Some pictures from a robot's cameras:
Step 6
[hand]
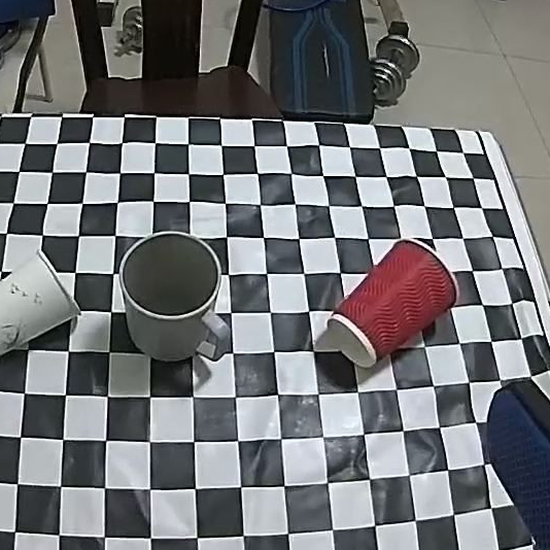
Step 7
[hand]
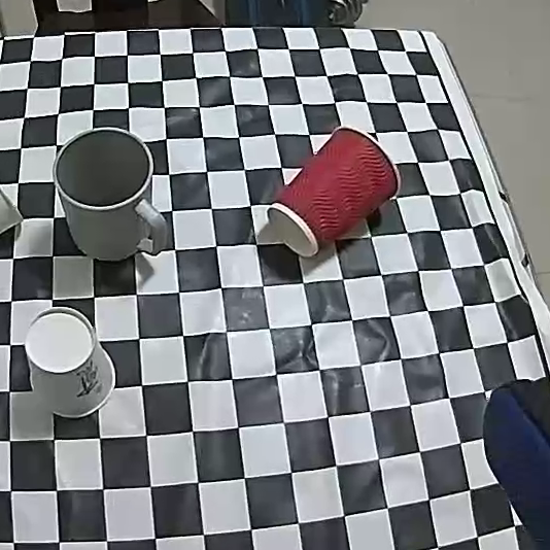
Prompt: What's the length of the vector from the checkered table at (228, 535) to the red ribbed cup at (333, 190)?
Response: 294 mm

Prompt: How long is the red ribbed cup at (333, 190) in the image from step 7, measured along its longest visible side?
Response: 116 mm

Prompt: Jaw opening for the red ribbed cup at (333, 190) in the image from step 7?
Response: 70 mm

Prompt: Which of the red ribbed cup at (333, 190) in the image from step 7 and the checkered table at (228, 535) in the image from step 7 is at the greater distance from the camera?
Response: the red ribbed cup

